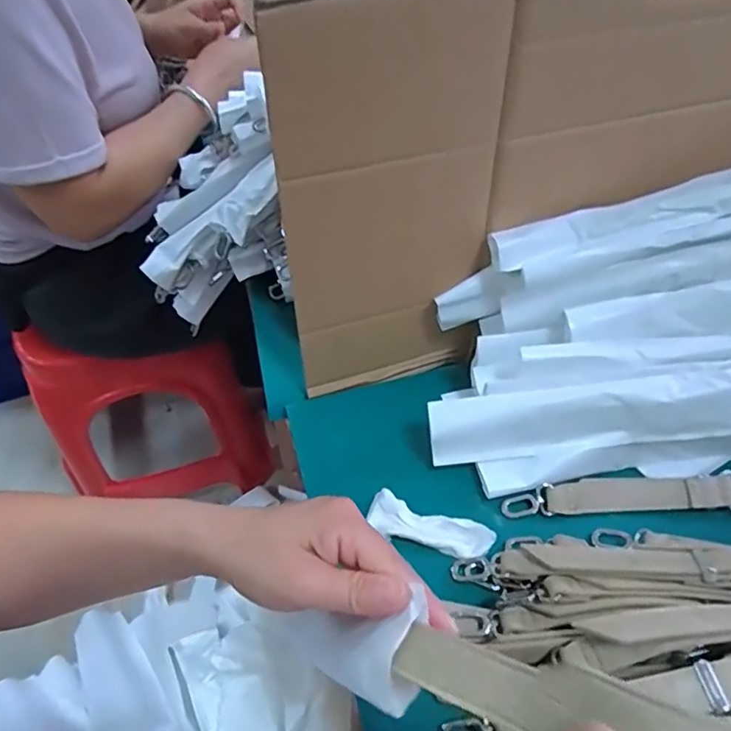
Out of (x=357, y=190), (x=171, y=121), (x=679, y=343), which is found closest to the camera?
(x=357, y=190)

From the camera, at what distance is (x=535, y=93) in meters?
0.407

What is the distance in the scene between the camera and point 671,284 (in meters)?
0.458

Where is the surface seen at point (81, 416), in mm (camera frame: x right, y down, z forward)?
(-501, 90, 982)

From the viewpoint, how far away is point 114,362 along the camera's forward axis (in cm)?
89.3

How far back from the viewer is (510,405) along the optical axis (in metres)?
0.455

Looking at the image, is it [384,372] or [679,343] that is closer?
[679,343]

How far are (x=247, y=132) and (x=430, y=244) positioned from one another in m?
0.229

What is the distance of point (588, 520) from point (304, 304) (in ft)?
0.945

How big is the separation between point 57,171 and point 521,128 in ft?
1.418

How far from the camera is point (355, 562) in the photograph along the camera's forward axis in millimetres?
286

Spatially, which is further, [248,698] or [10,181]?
[10,181]

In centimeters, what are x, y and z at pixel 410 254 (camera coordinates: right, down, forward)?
(3.7, -9.1, 46.3)

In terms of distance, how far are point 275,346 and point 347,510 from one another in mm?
280

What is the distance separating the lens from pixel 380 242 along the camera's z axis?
0.448m

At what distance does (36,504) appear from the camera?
330mm

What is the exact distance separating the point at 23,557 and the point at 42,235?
508mm

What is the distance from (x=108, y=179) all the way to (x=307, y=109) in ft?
1.065

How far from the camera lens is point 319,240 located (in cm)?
42.6

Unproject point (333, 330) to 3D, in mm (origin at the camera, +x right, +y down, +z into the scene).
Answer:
(-28, -30, 483)

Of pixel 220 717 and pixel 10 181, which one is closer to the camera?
pixel 220 717

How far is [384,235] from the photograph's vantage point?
445 millimetres

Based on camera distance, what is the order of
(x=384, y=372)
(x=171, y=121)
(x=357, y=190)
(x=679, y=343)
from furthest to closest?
1. (x=171, y=121)
2. (x=384, y=372)
3. (x=679, y=343)
4. (x=357, y=190)
